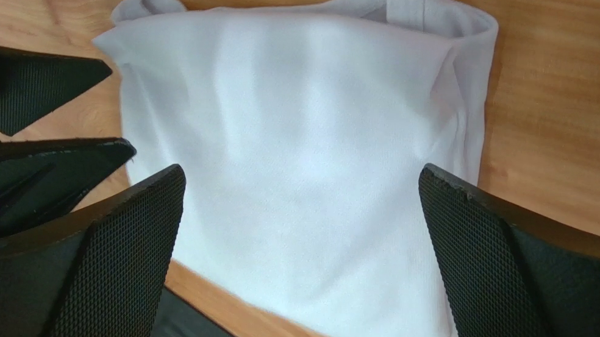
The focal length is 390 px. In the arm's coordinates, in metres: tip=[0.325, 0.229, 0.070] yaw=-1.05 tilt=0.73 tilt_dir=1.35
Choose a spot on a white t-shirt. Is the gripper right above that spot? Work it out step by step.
White t-shirt: pixel (305, 114)
Going straight down, the gripper lands at: (356, 126)
Gap right in the image ≈ -0.026 m
Gap up in the image ≈ 0.001 m
Image right, in the arm's axes = (cos(yaw), sin(yaw)) = (cos(-1.05), sin(-1.05)) = (0.498, -0.867)
Image up, in the arm's axes = (-sin(yaw), cos(yaw)) = (0.867, 0.498)
Move = gap right * image right + gap up * image up = -0.026 * (0.498, -0.867) + 0.001 * (0.867, 0.498) = (-0.012, 0.023) m
New position = tip + move = (0.325, 0.229) + (-0.012, 0.023) = (0.313, 0.252) m
Distance to move = sqrt((-0.012)^2 + 0.023^2) = 0.026 m
Lined up (within 0.02 m)? 0.026 >= 0.02, so no
